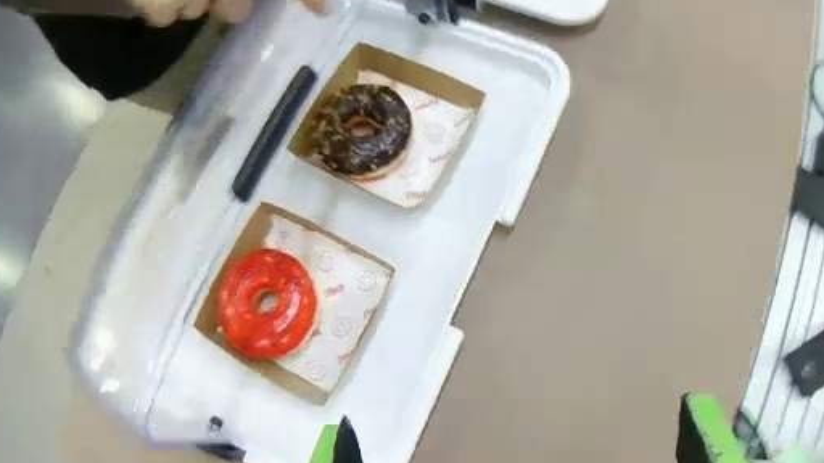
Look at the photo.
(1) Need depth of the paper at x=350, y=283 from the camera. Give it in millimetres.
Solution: It's 499 millimetres away.
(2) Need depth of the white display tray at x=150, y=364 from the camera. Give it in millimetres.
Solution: It's 314 millimetres away.
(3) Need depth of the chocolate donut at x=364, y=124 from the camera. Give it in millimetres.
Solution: It's 519 millimetres away.
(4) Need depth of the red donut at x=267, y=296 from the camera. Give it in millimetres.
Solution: It's 484 millimetres away.
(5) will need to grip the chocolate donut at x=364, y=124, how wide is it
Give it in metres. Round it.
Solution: I'd put it at 0.09 metres.
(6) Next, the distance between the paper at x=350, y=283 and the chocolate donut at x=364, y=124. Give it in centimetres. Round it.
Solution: I'd say 15 centimetres.
